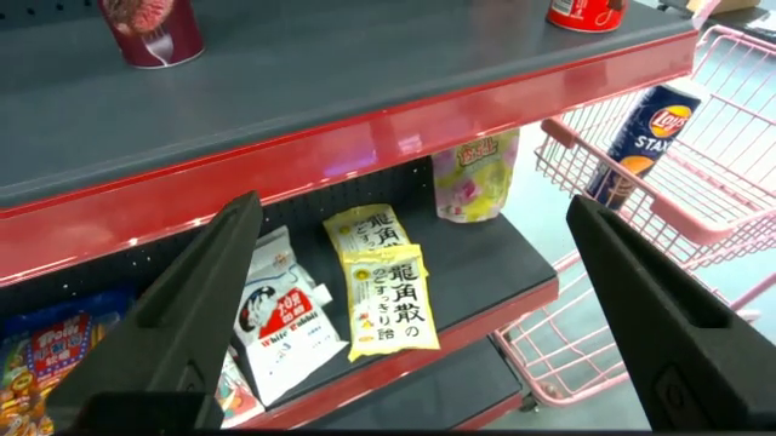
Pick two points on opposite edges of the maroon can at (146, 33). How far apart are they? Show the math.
Actual size ≈ 6.5 cm
Edges: (113, 33), (199, 33)
Size in the image = 199 − 113 = 86 px
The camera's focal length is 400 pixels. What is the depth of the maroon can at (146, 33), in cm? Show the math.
Distance from the camera = focal length × actual size / size in the image = 400 × 6.5 / 86 = 30.2 cm
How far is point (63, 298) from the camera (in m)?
0.605
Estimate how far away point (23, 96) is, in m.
0.297
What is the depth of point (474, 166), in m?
0.699
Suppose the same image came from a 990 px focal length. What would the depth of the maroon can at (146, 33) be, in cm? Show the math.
Distance from the camera = focal length × actual size / size in the image = 990 × 6.5 / 86 = 74.8 cm
